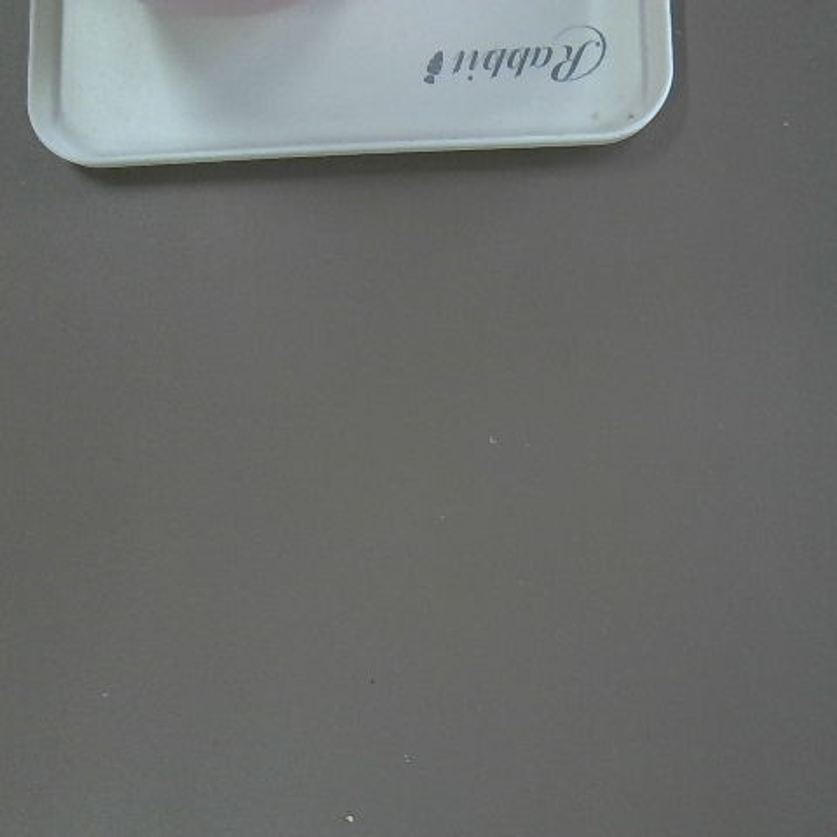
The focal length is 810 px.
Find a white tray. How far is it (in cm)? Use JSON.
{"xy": [349, 77], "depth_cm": 39.0}
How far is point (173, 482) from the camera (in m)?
0.38
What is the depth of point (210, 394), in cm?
38.3
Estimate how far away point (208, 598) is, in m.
0.38
